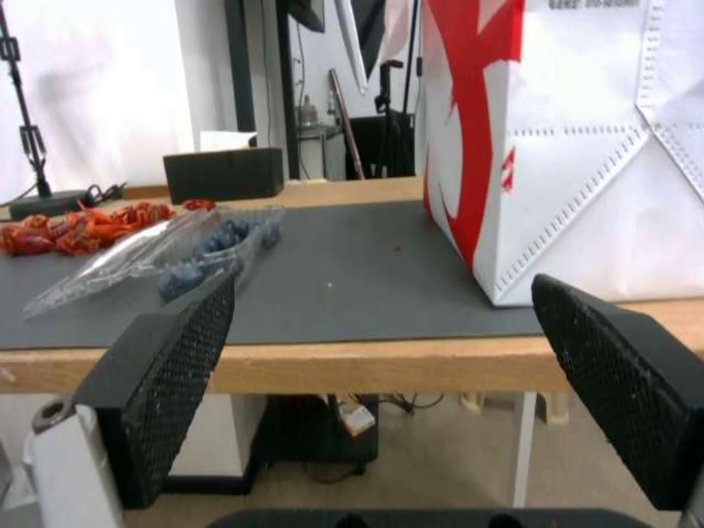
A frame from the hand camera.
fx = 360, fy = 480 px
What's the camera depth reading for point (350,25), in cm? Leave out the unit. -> 124.1
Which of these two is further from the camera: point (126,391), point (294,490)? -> point (294,490)
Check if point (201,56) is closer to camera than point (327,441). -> Yes.
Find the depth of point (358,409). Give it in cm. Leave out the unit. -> 125.7
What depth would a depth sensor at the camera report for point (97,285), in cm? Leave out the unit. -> 30.7
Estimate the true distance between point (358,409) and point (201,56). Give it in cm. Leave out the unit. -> 95.5
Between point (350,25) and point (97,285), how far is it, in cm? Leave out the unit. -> 116.0
